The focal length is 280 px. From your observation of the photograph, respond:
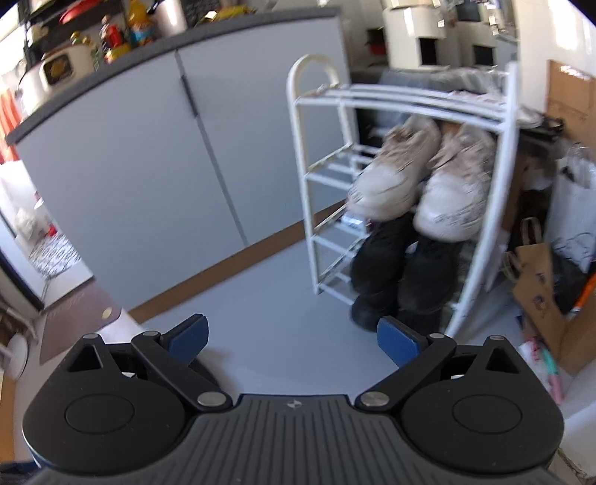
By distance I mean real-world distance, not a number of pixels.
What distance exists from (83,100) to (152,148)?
0.24 meters

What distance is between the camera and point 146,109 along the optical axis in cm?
55.3

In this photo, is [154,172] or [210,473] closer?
[210,473]

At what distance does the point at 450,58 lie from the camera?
818 mm

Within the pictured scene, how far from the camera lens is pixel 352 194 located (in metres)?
0.43

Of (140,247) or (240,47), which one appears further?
(140,247)

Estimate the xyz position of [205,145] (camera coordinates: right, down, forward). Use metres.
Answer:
(-0.248, -0.290, 0.689)

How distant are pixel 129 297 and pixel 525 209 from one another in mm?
1319

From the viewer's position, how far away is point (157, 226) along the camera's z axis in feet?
2.43

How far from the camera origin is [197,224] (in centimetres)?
80.4

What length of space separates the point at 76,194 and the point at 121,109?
26.1 cm

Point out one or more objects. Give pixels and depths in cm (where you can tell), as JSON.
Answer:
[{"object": "rack", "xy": [324, 175]}, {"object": "beige sneakers", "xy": [452, 197], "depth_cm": 35.3}]

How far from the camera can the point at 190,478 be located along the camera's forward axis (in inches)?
1.24

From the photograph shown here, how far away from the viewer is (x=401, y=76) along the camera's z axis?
761 mm

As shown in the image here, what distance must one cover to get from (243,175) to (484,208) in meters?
0.65

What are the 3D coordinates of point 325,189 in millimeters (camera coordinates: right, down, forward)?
(104, -223, 973)

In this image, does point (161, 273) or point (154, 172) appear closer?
point (154, 172)

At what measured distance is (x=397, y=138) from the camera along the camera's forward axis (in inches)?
17.71
